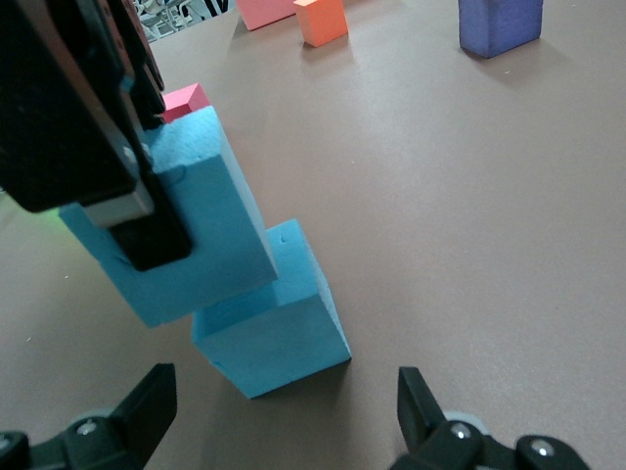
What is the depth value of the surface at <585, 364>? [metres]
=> 0.168 metres.
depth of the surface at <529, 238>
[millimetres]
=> 225 millimetres.
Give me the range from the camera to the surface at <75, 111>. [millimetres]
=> 88 millimetres.
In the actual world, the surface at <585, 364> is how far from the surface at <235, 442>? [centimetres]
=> 17.1 centimetres.
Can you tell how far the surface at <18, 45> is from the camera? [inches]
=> 3.1 inches.
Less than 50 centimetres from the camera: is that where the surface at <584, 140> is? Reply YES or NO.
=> YES.
